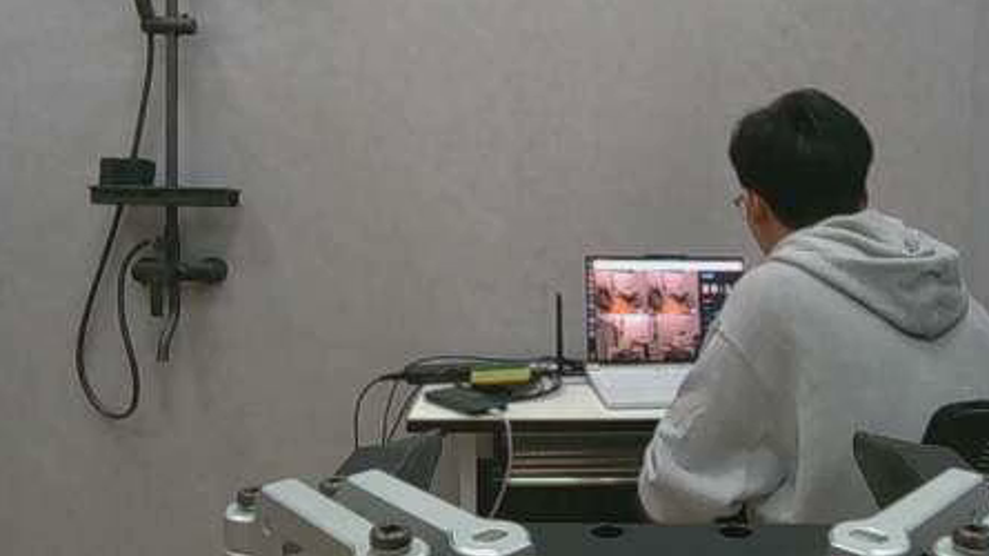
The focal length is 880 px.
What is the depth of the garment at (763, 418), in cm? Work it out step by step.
Physical span ≈ 48.9 cm
Opposite edges: (643, 500), (963, 284)
Span in pixels = √((963 − 643)² + (500 − 284)²) = 386 px
Depth = focal length × physical span ÷ span in pixels = 880 × 48.9 ÷ 386 = 111.5 cm
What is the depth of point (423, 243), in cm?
199.7
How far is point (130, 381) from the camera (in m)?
1.95
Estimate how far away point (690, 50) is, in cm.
203.3
